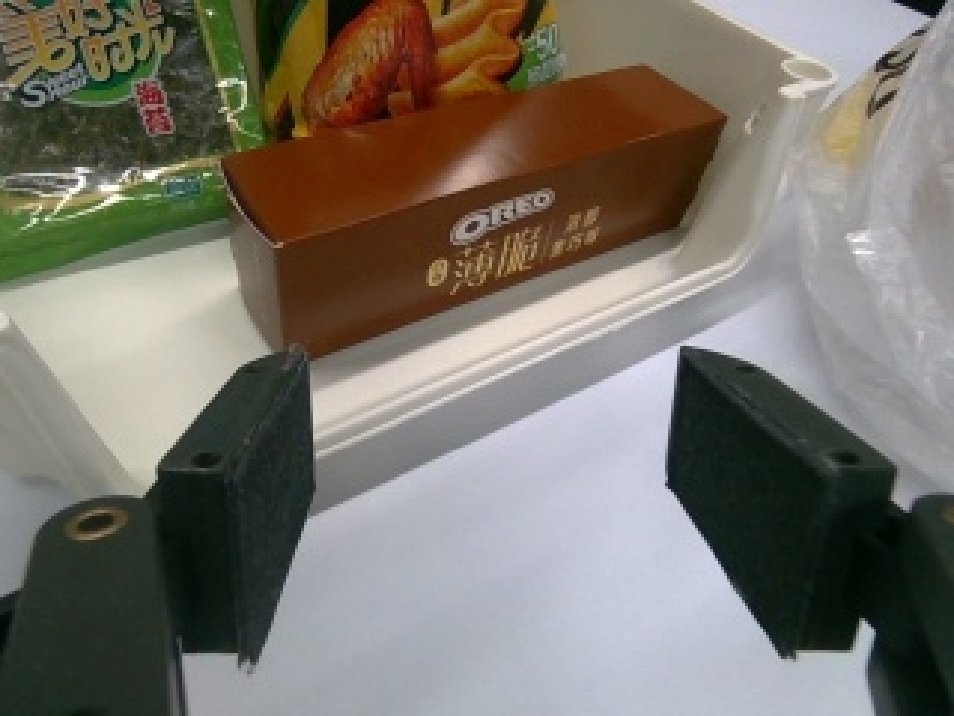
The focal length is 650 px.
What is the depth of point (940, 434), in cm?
20.2
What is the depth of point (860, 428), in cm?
22.1
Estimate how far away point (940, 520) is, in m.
0.062
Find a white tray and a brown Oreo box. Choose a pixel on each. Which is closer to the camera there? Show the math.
White tray: at (690, 255), depth: about 25.4 cm
Brown Oreo box: at (481, 204), depth: about 20.7 cm
Comparison: 20.7 < 25.4
Answer: brown Oreo box
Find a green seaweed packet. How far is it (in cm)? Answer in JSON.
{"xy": [76, 114], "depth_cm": 22.7}
